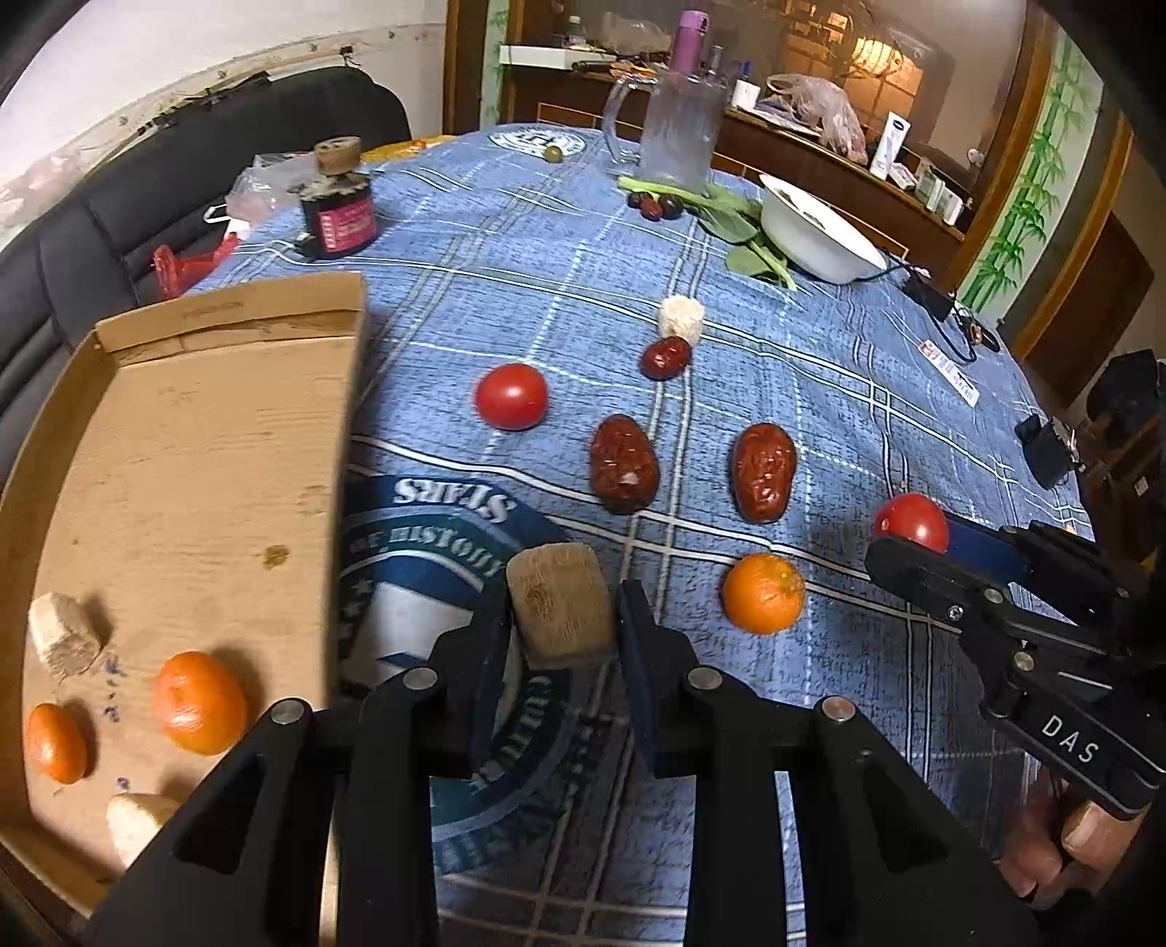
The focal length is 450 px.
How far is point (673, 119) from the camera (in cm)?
33.3
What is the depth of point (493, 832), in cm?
11.0
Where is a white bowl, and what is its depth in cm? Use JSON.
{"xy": [817, 234], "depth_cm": 29.8}
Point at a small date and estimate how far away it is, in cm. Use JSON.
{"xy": [665, 358], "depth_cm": 22.4}
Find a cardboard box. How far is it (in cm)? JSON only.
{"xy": [183, 467], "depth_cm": 15.6}
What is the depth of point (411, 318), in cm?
24.2
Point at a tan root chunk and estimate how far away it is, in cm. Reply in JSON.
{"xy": [560, 603], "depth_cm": 10.5}
